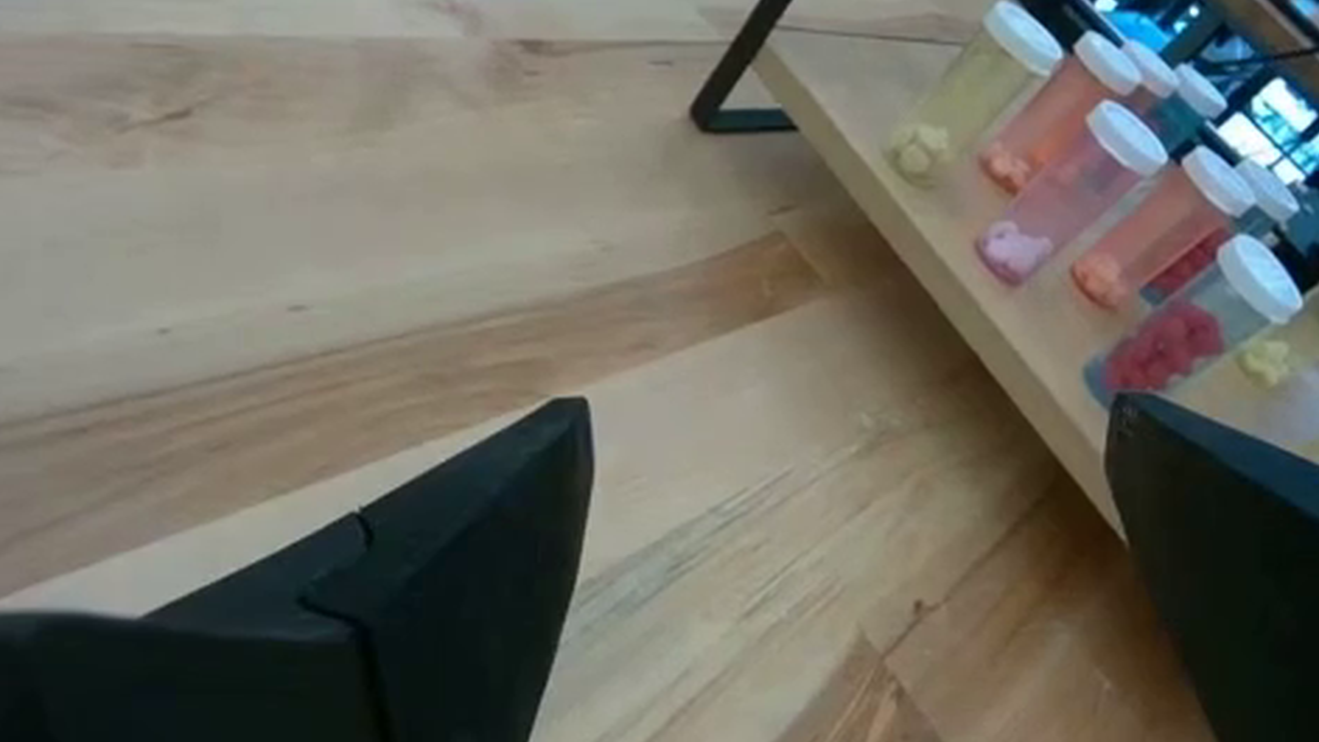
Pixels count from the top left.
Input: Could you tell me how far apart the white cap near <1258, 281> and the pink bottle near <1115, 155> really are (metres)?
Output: approx 0.053 metres
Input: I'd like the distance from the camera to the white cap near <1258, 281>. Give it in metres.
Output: Depth: 0.250 metres.
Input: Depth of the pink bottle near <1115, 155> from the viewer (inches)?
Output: Its depth is about 10.5 inches.
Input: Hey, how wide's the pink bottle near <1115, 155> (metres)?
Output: Around 0.022 metres across.
